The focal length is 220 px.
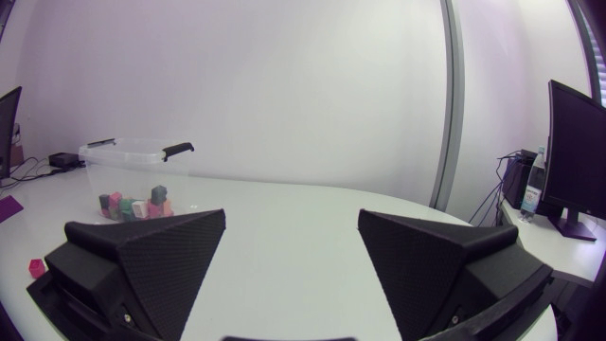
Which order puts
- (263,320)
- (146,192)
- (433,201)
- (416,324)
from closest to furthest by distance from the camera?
(416,324)
(263,320)
(146,192)
(433,201)

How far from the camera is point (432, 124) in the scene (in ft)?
2.586

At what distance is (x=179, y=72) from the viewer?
710 millimetres

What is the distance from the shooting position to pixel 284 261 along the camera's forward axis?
0.356 meters

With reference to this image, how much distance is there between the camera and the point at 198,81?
0.725m

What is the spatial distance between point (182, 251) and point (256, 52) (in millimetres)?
777

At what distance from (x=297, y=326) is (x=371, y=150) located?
0.707 meters

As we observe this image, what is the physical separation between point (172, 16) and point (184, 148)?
2.231 ft

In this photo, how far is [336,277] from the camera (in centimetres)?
32.0

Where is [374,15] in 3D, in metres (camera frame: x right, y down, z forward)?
(0.325, -0.585, 0.689)

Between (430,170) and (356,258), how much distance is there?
0.682m

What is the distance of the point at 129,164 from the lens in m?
0.323

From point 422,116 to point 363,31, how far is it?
424mm

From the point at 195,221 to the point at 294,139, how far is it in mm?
717

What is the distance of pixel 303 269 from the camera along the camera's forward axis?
339 mm

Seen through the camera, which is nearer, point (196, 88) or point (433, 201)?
point (433, 201)

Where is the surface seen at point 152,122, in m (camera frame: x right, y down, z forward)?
(-0.589, -0.154, 0.749)

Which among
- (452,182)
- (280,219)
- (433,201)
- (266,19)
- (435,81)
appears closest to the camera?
(280,219)

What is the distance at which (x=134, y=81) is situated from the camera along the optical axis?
702 mm

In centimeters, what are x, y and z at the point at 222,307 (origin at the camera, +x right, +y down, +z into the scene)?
(-10.0, 20.4, 23.4)

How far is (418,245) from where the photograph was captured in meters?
0.061

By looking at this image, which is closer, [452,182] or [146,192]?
[146,192]

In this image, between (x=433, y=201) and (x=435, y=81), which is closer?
(x=433, y=201)
